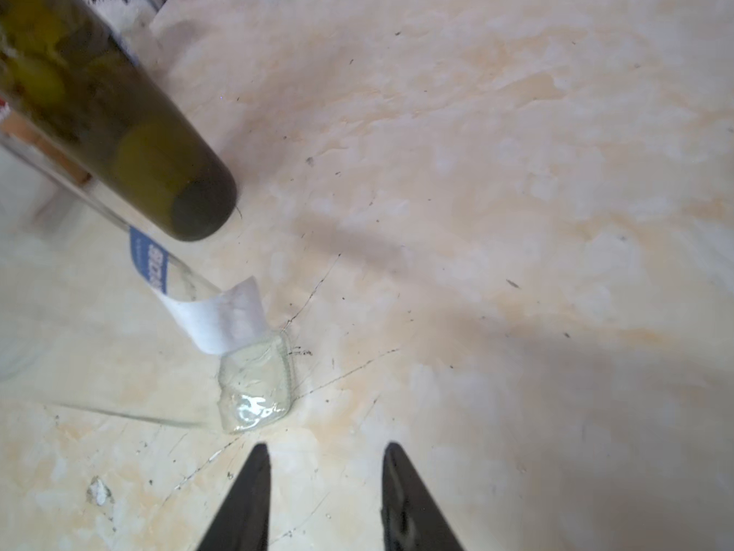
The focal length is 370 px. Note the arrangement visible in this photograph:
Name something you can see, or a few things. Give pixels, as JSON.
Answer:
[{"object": "label", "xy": [224, 313]}]

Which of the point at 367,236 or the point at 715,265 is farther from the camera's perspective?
the point at 367,236

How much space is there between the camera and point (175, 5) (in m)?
0.54

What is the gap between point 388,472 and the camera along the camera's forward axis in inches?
7.26

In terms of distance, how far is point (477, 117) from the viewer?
277mm

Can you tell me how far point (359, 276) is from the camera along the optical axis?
248 mm

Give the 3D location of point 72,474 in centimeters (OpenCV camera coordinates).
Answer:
(-21.1, 13.3, 24.1)

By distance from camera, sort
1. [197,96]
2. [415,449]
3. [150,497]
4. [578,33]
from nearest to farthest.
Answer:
1. [415,449]
2. [150,497]
3. [578,33]
4. [197,96]

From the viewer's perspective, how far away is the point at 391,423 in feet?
0.67

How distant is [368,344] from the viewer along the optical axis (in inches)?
8.94

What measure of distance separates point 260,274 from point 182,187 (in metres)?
0.09

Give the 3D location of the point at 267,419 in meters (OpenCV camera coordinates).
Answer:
(-0.062, 0.082, 0.223)

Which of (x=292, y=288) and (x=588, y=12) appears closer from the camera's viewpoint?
(x=292, y=288)

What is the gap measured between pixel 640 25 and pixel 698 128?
0.09 metres

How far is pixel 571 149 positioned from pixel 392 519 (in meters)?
0.23

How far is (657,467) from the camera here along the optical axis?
174 mm

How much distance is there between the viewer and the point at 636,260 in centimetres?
21.0

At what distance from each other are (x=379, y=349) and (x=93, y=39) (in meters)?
0.23
